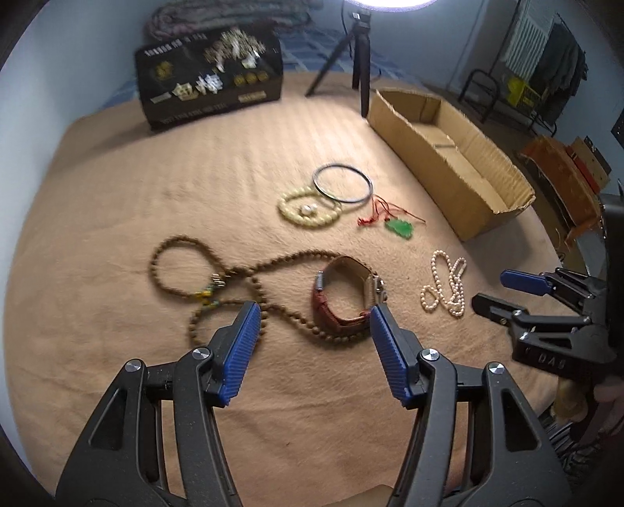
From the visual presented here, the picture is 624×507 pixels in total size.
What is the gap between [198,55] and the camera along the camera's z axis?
0.804 ft

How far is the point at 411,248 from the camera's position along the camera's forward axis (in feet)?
0.78

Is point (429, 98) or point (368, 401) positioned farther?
point (429, 98)

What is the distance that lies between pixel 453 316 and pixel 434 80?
87.07 inches

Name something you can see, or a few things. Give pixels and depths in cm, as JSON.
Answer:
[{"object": "watch", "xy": [343, 293], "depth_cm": 20.6}]

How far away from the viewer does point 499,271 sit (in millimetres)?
240

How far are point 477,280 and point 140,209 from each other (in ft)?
1.31

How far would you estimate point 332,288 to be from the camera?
8.16 inches

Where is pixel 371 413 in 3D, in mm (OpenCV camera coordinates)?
(48, 135, 155)

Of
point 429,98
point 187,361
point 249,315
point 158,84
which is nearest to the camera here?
point 187,361

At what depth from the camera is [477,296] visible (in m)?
0.16

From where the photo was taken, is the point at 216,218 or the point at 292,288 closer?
the point at 292,288

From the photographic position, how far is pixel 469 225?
0.754 ft

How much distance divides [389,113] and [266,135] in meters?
0.17

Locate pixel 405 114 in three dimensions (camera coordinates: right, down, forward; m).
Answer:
(0.168, -0.237, 0.363)

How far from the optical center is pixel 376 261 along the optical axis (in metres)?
0.23

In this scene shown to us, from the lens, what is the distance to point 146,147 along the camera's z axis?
0.28m

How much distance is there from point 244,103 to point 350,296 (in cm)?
34.6
